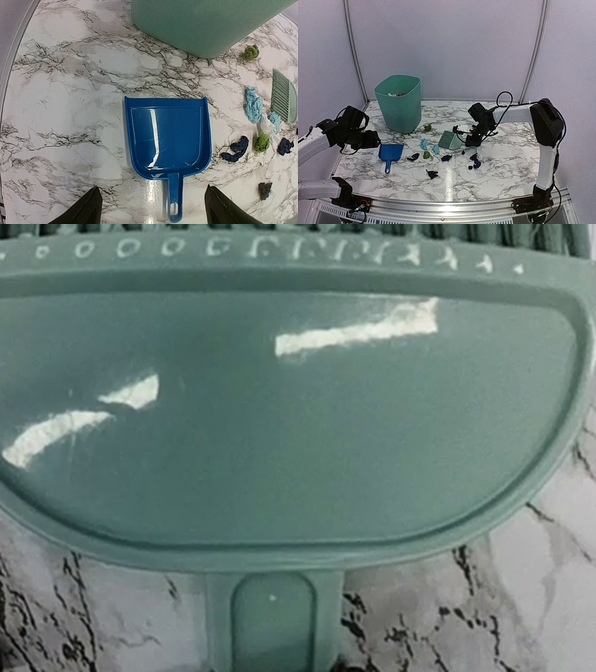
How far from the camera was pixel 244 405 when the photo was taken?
8.7cm

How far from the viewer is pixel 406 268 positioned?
8.6 centimetres

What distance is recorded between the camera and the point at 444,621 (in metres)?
0.102

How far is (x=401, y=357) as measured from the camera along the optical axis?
9.0 centimetres

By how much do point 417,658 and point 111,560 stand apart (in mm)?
59

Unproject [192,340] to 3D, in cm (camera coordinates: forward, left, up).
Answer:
(8.5, 1.6, 1.7)

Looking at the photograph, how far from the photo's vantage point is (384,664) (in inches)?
3.99

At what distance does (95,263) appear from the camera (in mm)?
78

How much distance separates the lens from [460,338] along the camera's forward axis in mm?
91

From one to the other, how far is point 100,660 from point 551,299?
0.105 metres

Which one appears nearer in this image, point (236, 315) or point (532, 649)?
point (236, 315)

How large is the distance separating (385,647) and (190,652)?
0.036 m

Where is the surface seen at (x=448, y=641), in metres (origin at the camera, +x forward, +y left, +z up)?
(0.103, -0.029, -0.037)

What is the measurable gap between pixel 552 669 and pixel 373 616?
45mm

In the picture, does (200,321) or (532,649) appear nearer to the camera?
(200,321)

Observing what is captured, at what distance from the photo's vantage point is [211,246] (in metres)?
0.081

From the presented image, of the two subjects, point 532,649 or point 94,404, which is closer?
point 94,404

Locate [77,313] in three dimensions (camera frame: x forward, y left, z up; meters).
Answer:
(0.081, 0.034, 0.021)

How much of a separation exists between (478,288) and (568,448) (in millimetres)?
34

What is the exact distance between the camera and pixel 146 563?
8.7 centimetres
